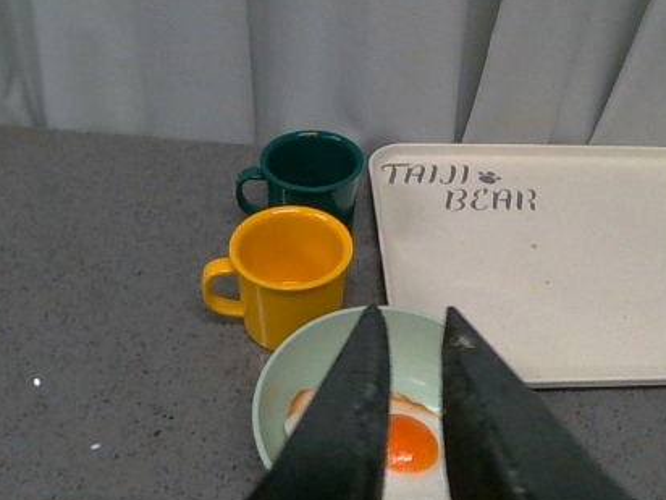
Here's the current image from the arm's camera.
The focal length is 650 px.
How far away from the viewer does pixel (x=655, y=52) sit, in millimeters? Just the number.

541

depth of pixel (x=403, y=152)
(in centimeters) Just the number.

61.0

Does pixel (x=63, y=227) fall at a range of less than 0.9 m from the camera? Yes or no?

yes

